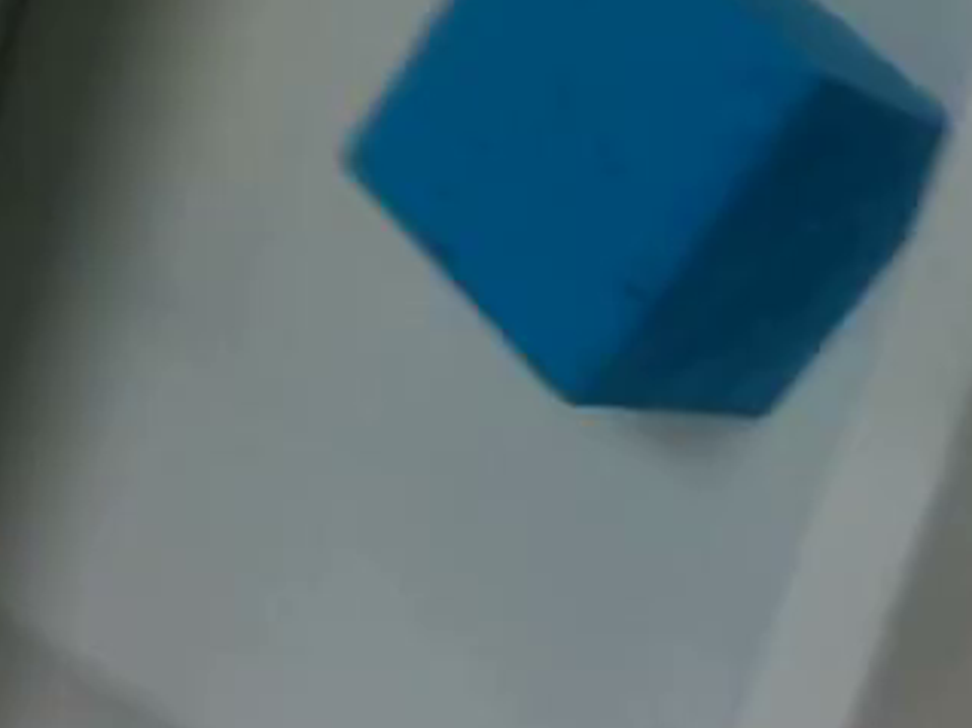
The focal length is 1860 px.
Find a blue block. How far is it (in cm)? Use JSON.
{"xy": [650, 153], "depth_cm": 21.2}
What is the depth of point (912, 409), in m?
0.167
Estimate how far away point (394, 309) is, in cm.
29.4
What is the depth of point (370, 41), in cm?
30.5
